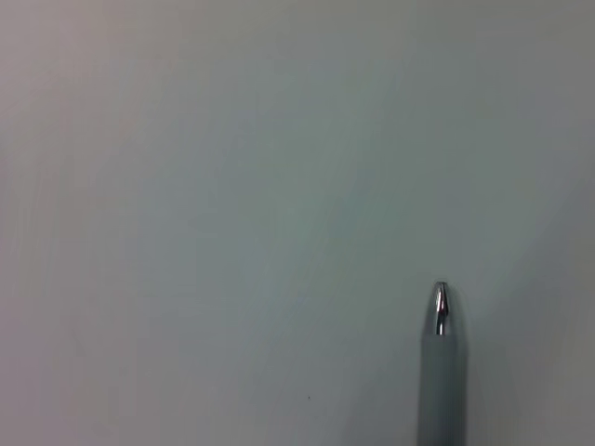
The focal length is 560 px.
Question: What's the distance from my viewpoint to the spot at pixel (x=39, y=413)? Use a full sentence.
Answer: The distance from the camera to the spot at pixel (x=39, y=413) is 0.209 metres.

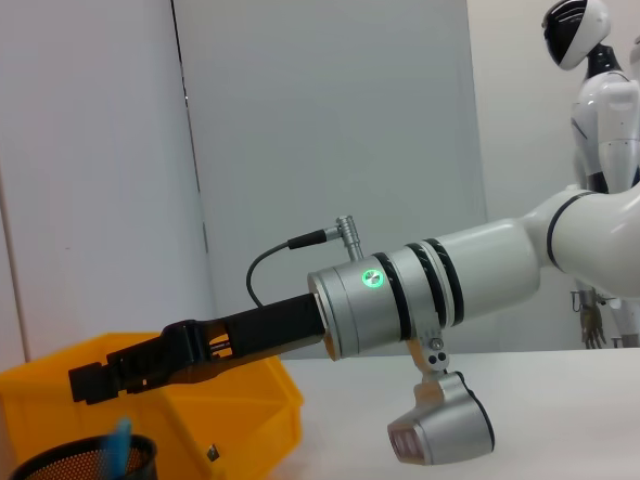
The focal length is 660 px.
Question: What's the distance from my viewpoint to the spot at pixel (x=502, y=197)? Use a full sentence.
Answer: The distance from the camera to the spot at pixel (x=502, y=197) is 2.629 metres.

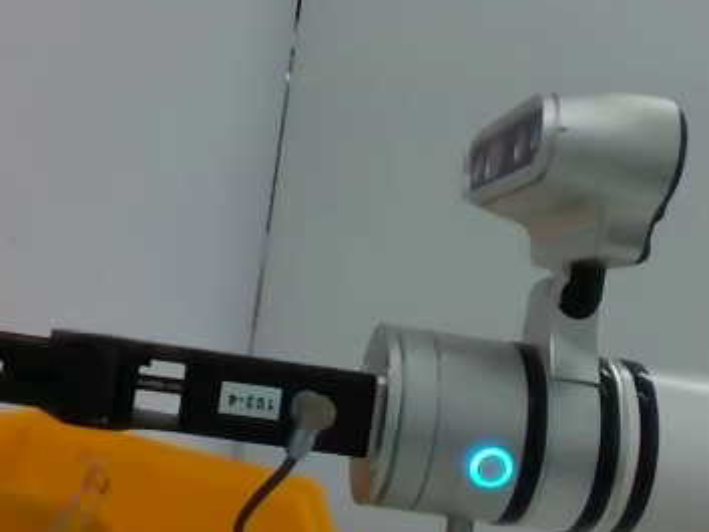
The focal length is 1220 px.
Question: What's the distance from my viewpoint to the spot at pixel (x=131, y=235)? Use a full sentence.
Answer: The distance from the camera to the spot at pixel (x=131, y=235) is 0.752 metres.

